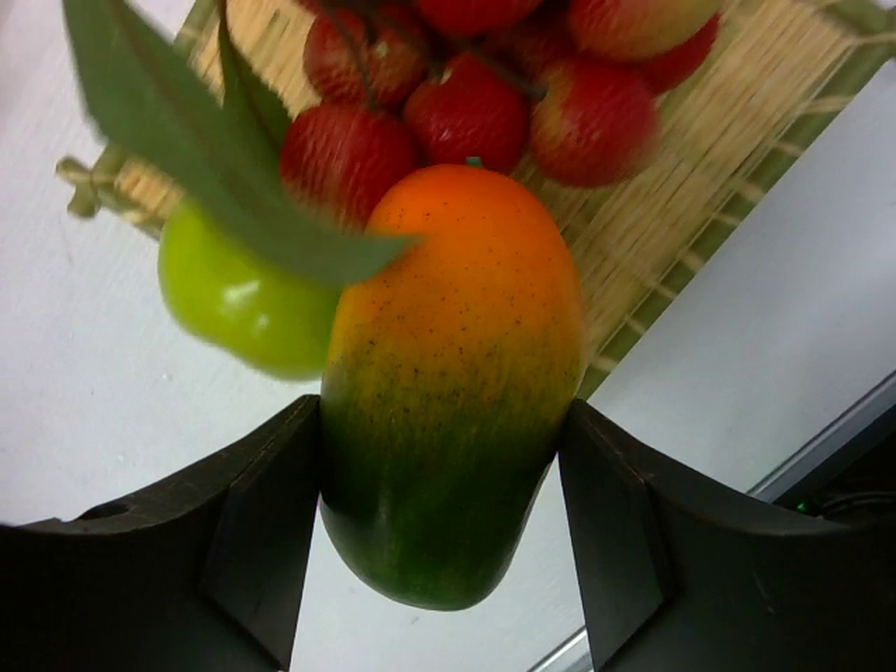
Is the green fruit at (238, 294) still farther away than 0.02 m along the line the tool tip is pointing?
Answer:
Yes.
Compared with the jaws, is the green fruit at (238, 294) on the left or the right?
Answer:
left
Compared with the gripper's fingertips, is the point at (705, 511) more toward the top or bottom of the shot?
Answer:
Bottom.
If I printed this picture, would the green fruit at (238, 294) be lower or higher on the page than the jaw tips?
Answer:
Higher.
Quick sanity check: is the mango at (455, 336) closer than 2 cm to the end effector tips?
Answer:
No.
